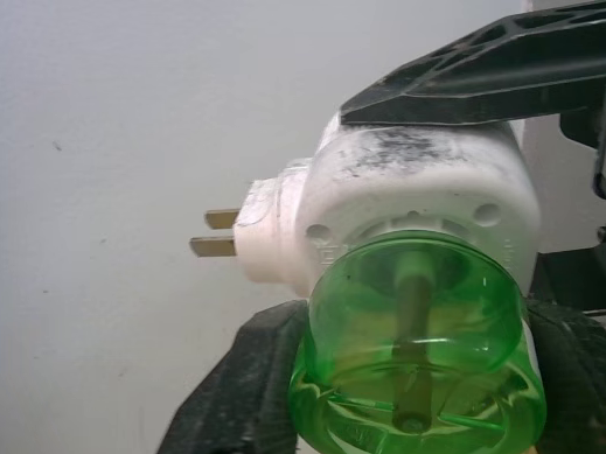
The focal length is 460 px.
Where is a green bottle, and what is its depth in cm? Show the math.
Location: (415, 384)
Opposite edges: (299, 354), (533, 354)
Span in the image = 533 − 299 = 234 px
True span ≈ 3.8 cm
Distance = focal length × true span / span in the image = 460 × 3.8 / 234 = 7.5 cm
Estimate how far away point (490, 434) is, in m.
0.078
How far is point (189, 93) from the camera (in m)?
0.229
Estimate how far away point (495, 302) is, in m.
0.076
